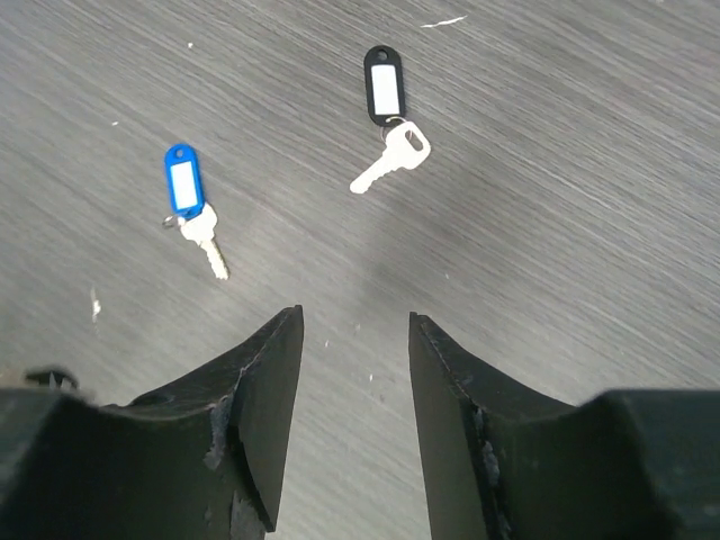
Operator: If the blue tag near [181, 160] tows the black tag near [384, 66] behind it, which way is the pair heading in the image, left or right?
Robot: left
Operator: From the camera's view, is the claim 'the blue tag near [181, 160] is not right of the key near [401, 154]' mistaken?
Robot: no
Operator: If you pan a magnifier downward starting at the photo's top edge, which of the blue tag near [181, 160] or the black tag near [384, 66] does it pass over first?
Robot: the black tag
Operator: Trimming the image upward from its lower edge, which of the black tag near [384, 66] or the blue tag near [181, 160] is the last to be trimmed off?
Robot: the black tag
